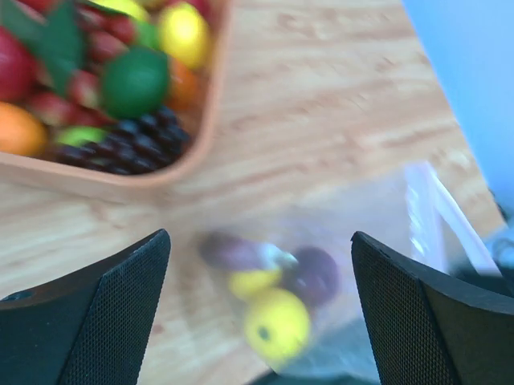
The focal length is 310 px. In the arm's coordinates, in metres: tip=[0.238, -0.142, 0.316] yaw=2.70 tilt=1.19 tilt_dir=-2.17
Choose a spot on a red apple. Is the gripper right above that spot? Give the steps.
Red apple: pixel (17, 62)
Spot straight below the gripper: (180, 271)
Error right in the image: about -0.193 m
Error up in the image: about 0.194 m
Image right, in the arm's axes = (cos(yaw), sin(yaw)) = (cos(2.70), sin(2.70)) = (-0.904, 0.427)
Image up, in the arm's axes = (-sin(yaw), cos(yaw)) = (-0.427, -0.904)
Move = error right * image right + error up * image up = -0.193 * (-0.904, 0.427) + 0.194 * (-0.427, -0.904) = (0.092, -0.258) m
Goal = tip + move = (0.238, -0.142) + (0.092, -0.258) = (0.330, -0.400) m
Length of the move = sqrt(0.092^2 + (-0.258)^2) = 0.274 m
Lined up (within 0.02 m)? 0.274 >= 0.02, so no
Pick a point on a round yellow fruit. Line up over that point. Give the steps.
Round yellow fruit: pixel (277, 320)
Spot straight below the gripper: (180, 271)
Error right in the image: about 0.093 m
Error up in the image: about -0.054 m
Image right, in the arm's axes = (cos(yaw), sin(yaw)) = (cos(2.70), sin(2.70)) = (-0.904, 0.427)
Image up, in the arm's axes = (-sin(yaw), cos(yaw)) = (-0.427, -0.904)
Move = error right * image right + error up * image up = 0.093 * (-0.904, 0.427) + (-0.054) * (-0.427, -0.904) = (-0.061, 0.089) m
Goal = tip + move = (0.238, -0.142) + (-0.061, 0.089) = (0.177, -0.053) m
Length of the move = sqrt((-0.061)^2 + 0.089^2) = 0.108 m
Lined up before the move (within 0.02 m)? 0.108 >= 0.02, so no
